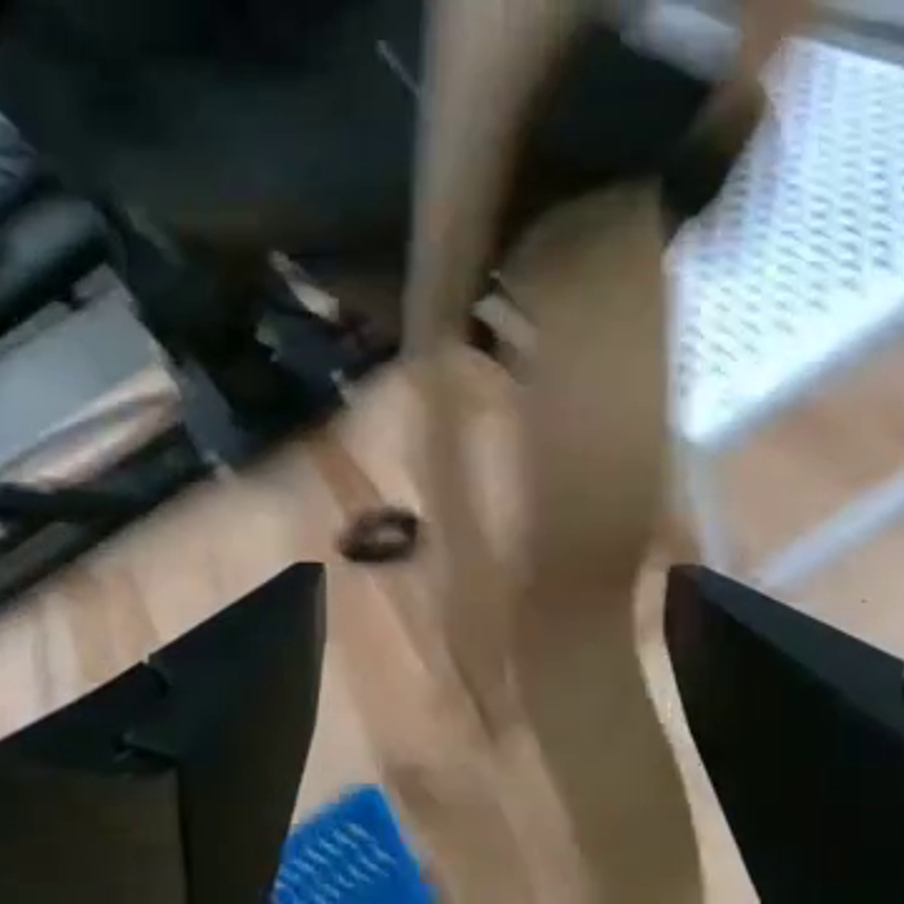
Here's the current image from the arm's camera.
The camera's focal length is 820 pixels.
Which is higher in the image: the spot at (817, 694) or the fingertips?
the fingertips
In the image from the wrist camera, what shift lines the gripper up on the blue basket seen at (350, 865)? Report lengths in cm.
left 4, then down 24
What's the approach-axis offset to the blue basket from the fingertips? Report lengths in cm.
18
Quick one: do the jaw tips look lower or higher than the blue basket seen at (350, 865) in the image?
higher
